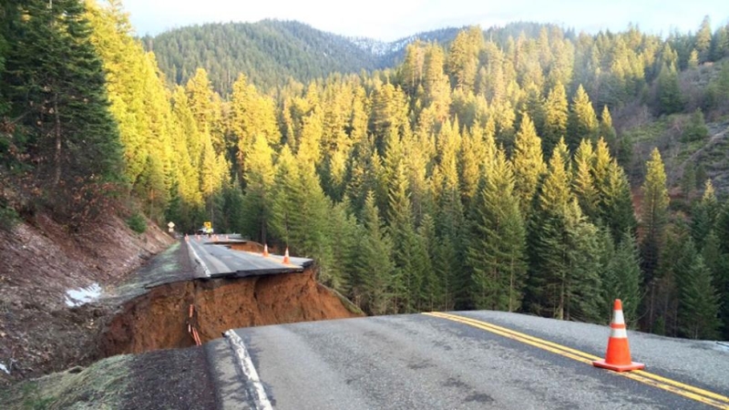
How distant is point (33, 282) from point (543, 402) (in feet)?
38.8

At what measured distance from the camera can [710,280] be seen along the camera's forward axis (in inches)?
1592

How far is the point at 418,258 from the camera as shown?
51.2 meters

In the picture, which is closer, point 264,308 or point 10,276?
point 10,276

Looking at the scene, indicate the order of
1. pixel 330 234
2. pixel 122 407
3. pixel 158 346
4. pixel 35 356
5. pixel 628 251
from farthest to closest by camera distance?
pixel 330 234 → pixel 628 251 → pixel 158 346 → pixel 35 356 → pixel 122 407

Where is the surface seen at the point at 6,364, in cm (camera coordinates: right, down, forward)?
(-569, 255, 796)

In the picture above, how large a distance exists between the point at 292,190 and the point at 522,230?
2297cm

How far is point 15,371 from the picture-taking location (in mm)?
7984

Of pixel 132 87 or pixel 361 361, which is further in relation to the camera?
pixel 132 87

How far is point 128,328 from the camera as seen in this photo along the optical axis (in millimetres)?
12914

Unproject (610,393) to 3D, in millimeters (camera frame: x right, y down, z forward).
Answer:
(2485, 1897, 5043)

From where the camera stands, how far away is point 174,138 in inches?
3022

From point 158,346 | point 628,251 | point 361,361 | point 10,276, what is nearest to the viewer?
point 361,361

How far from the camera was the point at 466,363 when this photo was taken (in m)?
6.46

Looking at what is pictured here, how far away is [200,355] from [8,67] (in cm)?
1764

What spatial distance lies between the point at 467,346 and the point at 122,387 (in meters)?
4.65

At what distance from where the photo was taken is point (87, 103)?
20.8 meters

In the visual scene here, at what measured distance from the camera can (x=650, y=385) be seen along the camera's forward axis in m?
5.20

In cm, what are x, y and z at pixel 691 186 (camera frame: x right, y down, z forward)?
(4775, -273, 7312)

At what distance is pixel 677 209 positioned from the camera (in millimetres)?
71875

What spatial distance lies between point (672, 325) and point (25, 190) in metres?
52.4

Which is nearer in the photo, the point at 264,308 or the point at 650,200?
the point at 264,308

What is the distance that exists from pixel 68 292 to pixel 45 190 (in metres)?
5.09
